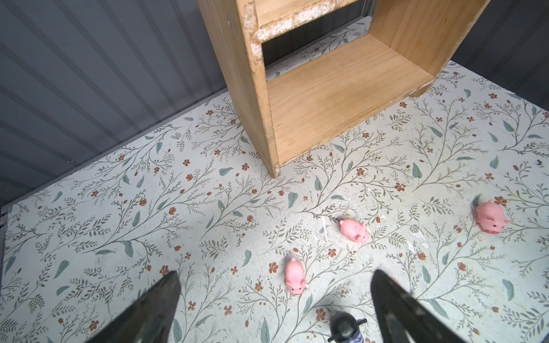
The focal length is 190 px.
Prompt: How much reach is still needed along the approach axis to get level with the pink pig at (490, 216), in m?
Response: 0.182

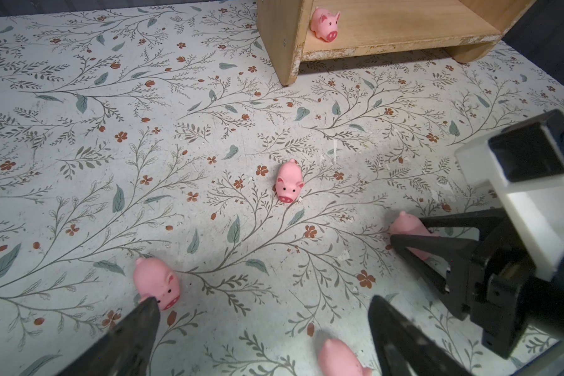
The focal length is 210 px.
Prompt: How much reach is still needed along the approach axis to get level with the corner pig at (324, 22), in m?
Response: 0.300

